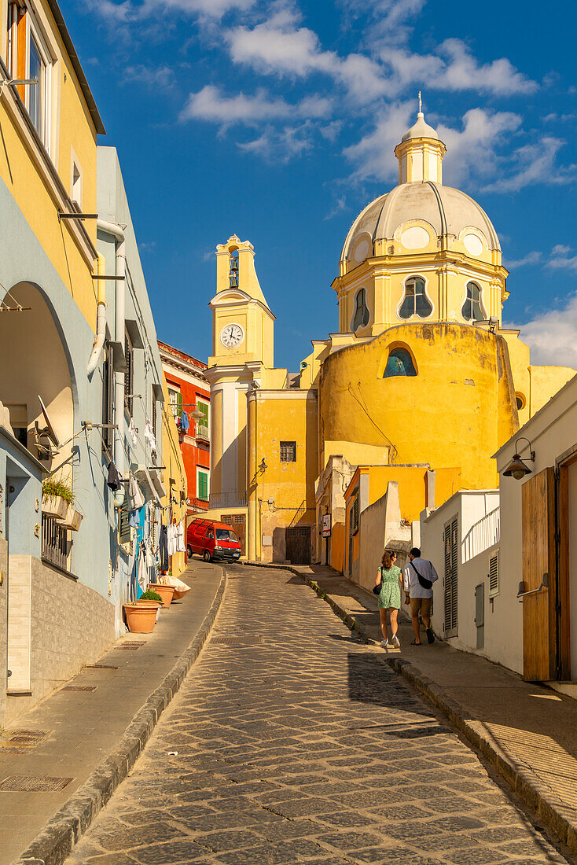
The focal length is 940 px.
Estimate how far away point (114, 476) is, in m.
12.164
